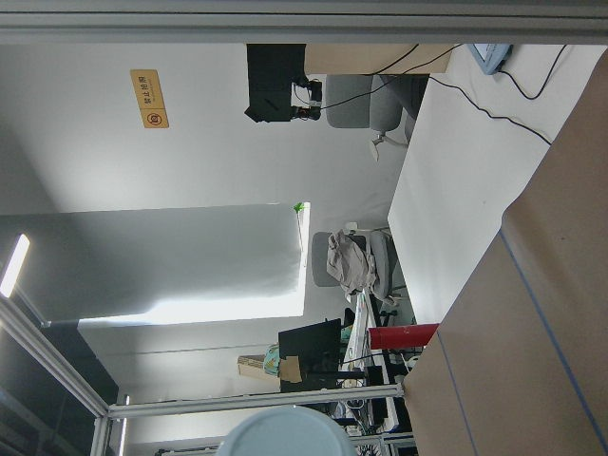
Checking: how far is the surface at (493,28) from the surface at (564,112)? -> 15.3 in
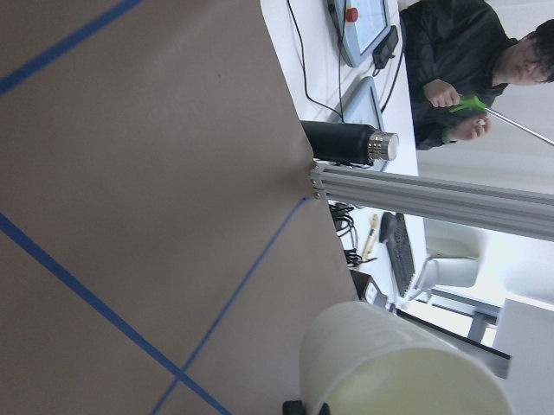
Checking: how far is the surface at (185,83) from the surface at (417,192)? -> 14.2 in
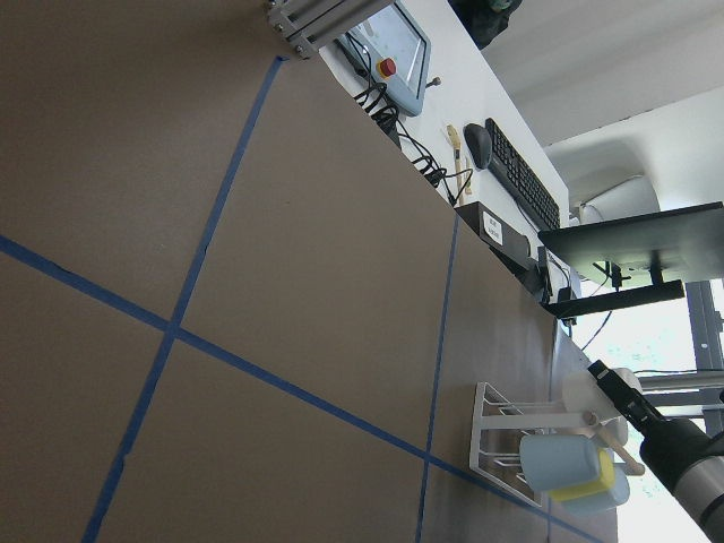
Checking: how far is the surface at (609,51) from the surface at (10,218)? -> 99.6 in
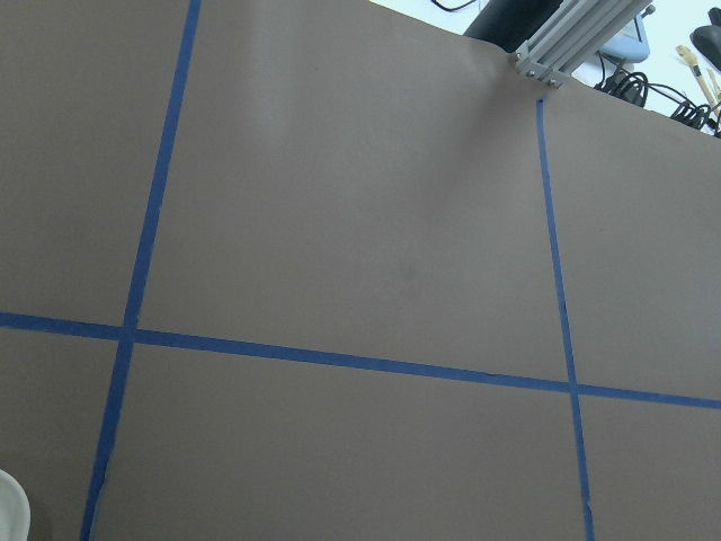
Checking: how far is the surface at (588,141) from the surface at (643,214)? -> 4.4 in
